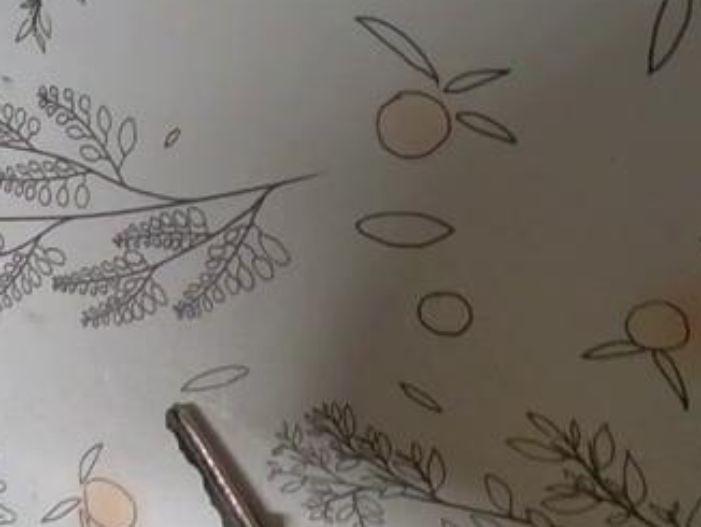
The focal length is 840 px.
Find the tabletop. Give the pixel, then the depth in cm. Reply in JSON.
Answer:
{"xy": [190, 22], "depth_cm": 10.4}

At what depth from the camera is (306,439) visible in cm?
11.2

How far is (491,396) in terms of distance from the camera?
0.340 ft

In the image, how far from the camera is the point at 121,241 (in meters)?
0.114

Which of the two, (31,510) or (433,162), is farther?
(31,510)

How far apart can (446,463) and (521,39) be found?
0.169 feet

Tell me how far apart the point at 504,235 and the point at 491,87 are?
1.7 cm

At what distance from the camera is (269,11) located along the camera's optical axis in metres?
0.101

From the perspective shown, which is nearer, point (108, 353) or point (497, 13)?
point (497, 13)

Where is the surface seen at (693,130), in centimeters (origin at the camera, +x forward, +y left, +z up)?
(9.1, -3.5, 1.4)

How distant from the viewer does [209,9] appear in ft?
0.337

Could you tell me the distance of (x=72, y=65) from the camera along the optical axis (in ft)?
0.361

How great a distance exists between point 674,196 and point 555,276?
0.015 m

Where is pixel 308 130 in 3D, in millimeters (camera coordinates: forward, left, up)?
(103, 5, 16)

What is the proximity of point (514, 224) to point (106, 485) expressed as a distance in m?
0.072

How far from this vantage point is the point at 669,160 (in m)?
0.092

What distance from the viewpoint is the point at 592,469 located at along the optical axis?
10.2 cm
